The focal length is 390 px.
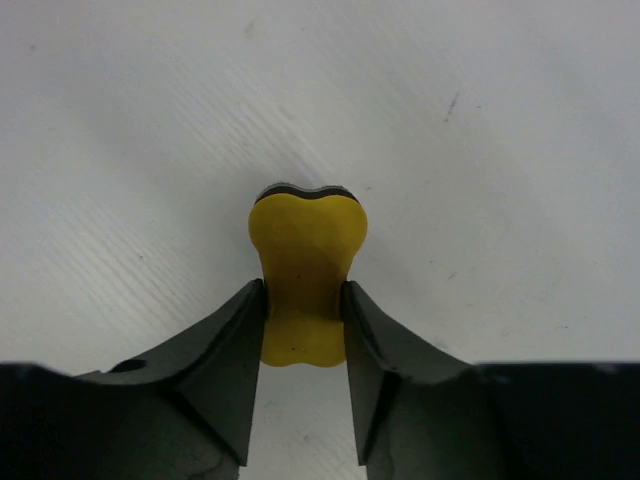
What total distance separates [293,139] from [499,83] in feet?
0.37

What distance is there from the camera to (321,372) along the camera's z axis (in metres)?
0.21

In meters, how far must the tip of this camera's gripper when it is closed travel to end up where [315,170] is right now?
0.07

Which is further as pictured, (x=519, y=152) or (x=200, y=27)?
(x=519, y=152)

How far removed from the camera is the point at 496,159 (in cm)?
21.1

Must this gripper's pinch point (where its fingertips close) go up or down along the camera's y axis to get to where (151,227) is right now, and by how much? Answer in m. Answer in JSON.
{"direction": "up", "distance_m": 0.025}

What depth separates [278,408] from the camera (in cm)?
21.1

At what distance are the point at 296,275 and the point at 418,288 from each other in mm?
96

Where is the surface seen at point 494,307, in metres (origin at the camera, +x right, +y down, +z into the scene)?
(0.101, 0.036, 0.223)

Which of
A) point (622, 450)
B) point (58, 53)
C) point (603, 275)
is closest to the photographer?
point (622, 450)

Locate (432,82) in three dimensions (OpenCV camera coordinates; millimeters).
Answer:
(58, -82, 199)

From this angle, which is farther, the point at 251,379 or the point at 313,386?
the point at 313,386

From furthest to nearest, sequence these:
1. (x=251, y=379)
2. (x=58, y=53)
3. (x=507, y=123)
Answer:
1. (x=507, y=123)
2. (x=58, y=53)
3. (x=251, y=379)

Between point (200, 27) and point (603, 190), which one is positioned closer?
point (200, 27)

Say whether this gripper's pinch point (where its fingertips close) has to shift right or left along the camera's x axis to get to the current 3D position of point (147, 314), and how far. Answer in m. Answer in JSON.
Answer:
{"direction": "left", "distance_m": 0.079}

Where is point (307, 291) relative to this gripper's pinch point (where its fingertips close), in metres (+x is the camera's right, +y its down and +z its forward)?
(0.001, 0.000, -0.006)

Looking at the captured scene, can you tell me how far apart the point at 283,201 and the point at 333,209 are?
1.7 centimetres

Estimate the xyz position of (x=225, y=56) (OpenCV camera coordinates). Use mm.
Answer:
(-43, -87, 181)

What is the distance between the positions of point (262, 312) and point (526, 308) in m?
0.16

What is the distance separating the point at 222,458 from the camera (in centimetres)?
8.7

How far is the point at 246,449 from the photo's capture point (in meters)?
0.12

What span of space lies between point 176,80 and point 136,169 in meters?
0.04

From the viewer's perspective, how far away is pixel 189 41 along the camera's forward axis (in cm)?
17.8

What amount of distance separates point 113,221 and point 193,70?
3.13 inches

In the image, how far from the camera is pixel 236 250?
0.639 feet

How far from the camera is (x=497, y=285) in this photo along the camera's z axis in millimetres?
221

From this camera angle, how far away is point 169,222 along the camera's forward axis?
0.19m
